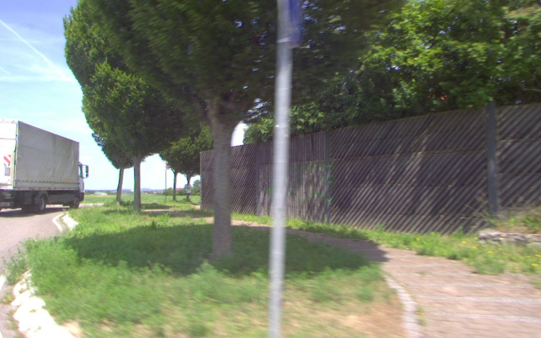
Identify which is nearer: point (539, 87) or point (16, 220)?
point (539, 87)

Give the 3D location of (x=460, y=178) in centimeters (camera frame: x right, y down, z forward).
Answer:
(448, 21, 965)

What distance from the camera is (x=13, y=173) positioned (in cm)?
1518

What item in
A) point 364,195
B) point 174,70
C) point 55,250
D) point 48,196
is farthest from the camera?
point 48,196

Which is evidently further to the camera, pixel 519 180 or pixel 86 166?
pixel 86 166

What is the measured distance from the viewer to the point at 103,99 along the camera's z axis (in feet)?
42.2

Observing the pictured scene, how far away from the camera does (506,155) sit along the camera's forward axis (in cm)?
899

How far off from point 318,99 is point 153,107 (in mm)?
7733

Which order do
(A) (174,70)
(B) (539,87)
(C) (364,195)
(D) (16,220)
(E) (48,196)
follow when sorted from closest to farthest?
(A) (174,70) → (B) (539,87) → (C) (364,195) → (D) (16,220) → (E) (48,196)

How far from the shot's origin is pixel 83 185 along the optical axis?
78.5ft

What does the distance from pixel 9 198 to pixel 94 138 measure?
5.98 meters

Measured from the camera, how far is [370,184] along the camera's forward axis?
1176 centimetres

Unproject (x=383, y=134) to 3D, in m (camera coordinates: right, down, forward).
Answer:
(3.17, -0.95, 11.49)

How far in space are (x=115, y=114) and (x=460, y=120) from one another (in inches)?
399

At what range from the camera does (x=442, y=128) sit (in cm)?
1007

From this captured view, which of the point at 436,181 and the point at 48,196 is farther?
the point at 48,196

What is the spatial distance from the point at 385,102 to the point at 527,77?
10.5ft

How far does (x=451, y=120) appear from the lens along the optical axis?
9.92 metres

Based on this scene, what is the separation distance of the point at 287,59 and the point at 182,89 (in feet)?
12.5

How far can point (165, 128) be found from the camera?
540 inches

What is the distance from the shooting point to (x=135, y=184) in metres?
14.3

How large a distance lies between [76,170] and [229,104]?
19.1 meters

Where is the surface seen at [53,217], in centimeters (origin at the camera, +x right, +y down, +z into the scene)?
(-844, 181, 1582)
